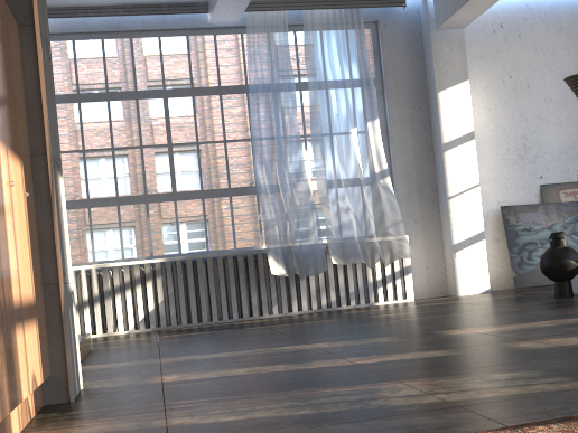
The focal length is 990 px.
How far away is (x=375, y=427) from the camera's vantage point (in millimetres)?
3541

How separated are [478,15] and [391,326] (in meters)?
5.13

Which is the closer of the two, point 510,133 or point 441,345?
point 441,345

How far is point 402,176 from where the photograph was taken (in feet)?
43.0

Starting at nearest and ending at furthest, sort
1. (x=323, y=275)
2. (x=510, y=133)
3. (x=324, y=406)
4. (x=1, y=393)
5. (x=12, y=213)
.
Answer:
(x=1, y=393)
(x=324, y=406)
(x=12, y=213)
(x=323, y=275)
(x=510, y=133)

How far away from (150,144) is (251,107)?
1.33 m

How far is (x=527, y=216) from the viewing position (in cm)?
1317

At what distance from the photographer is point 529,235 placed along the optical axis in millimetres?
13083

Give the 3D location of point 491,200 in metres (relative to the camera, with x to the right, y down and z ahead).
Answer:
(2.73, -0.22, 13.25)

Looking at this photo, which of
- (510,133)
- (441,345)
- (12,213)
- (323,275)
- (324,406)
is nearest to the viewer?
(324,406)

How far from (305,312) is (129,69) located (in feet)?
12.2

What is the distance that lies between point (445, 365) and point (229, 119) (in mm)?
8029

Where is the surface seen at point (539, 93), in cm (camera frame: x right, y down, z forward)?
(345, -171, 1344)

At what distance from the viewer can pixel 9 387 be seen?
3.98 meters

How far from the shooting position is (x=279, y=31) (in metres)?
12.8

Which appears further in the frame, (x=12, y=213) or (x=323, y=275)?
(x=323, y=275)

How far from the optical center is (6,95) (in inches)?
188

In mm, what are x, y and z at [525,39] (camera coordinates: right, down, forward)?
(3259, -2450, 13466)

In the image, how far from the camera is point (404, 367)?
5.33 metres

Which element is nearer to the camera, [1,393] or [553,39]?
[1,393]

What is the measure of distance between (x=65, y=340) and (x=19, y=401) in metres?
1.31

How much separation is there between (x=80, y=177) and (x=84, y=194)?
21cm

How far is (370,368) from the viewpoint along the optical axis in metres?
5.47
